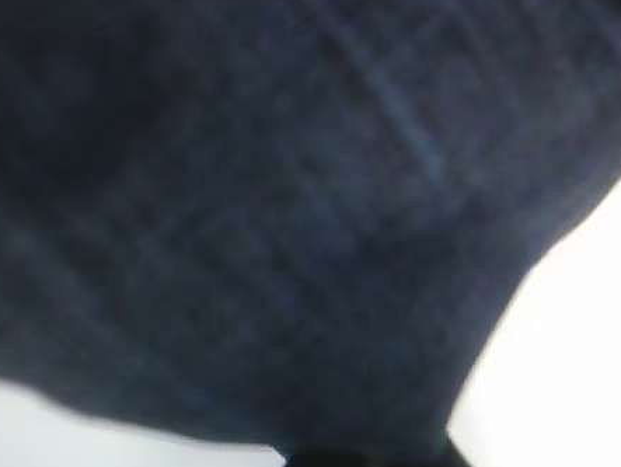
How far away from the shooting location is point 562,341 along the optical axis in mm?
257

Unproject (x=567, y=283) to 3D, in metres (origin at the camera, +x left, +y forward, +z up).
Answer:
(-0.099, 0.259, -0.019)

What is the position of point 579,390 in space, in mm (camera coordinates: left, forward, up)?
(-103, 257, -60)

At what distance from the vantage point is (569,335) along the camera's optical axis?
10.15 inches

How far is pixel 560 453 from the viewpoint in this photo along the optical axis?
255mm

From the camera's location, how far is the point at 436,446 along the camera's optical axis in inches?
3.70

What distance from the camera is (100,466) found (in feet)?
0.771

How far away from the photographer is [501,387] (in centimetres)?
25.3

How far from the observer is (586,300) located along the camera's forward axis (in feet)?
0.851

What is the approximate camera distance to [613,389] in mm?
259

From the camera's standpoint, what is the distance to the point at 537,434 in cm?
25.4

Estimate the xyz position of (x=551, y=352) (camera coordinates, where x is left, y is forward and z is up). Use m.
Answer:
(-0.092, 0.257, -0.045)
